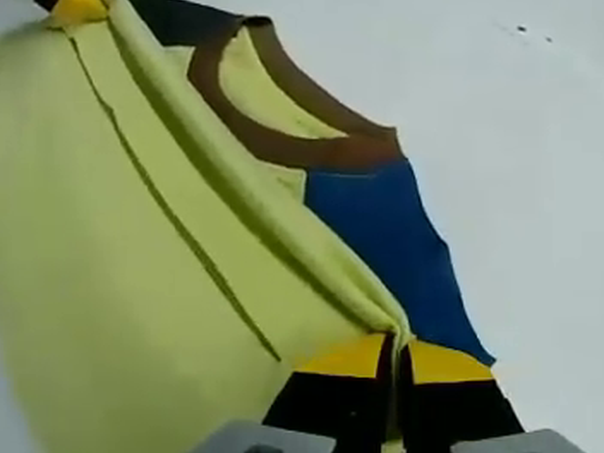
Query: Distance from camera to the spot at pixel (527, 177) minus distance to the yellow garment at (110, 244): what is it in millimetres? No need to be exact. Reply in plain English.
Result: The spot at pixel (527, 177) is farther by 37 millimeters.
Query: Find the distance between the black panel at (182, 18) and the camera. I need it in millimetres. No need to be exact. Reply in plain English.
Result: The depth is 213 millimeters.
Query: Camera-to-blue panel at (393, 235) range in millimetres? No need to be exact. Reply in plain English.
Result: Looks like 142 millimeters.
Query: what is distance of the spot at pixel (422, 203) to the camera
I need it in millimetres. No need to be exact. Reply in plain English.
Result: Roughly 156 millimeters.
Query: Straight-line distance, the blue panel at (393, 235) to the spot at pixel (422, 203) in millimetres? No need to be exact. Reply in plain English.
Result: Estimated: 27 millimeters.
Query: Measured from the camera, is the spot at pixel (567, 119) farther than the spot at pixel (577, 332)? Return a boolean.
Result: True
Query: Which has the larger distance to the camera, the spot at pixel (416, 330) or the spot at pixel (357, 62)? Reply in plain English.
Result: The spot at pixel (357, 62) is further.
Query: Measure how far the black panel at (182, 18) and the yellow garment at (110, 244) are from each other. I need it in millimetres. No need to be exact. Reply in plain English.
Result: 168 millimeters
